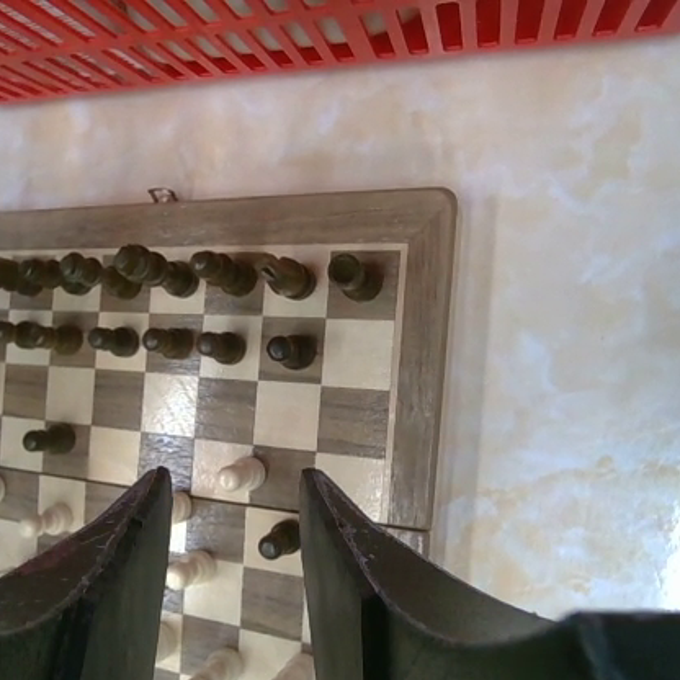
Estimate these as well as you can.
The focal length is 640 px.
TCP-closest the dark pawn located at x=358, y=278 or the pale pawn located at x=224, y=666: the dark pawn
